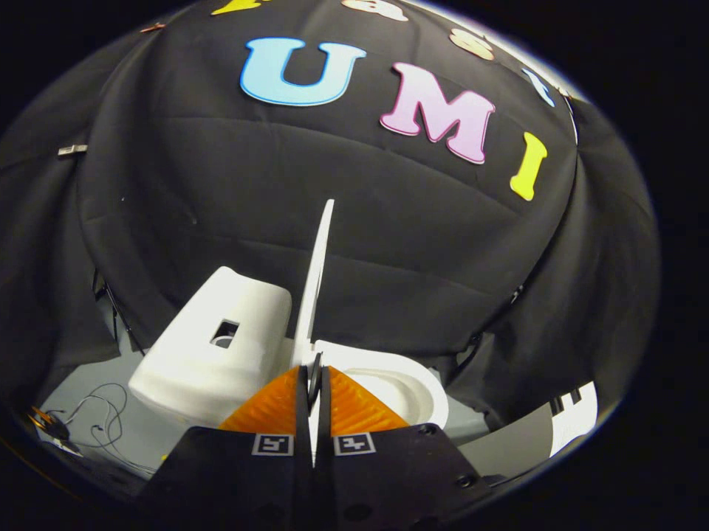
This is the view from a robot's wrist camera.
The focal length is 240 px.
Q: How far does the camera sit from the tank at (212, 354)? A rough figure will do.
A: 29 cm
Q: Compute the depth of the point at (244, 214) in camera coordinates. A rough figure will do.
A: 64 cm
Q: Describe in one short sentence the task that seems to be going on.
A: The gripper seems to be handling the upright lid of a white toilet-like object.
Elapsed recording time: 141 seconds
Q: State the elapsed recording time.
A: 141 seconds
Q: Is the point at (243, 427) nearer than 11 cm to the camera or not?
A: yep
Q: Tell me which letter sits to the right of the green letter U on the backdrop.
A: The U is light blue; M is to its right
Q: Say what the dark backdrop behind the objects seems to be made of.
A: Black fabric
